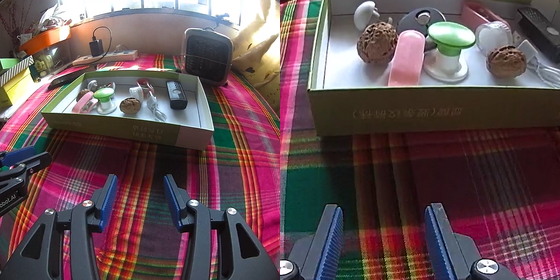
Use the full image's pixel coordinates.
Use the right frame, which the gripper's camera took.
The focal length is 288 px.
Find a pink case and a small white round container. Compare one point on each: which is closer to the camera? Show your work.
Pink case: at (406, 58), depth ≈ 17.1 cm
Small white round container: at (493, 37), depth ≈ 19.9 cm
Depths: 17.1 < 19.9
Closer to the camera: pink case
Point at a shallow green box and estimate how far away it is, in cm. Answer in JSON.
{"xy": [476, 114], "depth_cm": 15.4}
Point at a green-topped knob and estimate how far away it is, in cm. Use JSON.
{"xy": [451, 41], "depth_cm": 17.2}
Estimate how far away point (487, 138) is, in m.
0.167
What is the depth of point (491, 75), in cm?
20.1
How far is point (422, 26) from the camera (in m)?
0.201
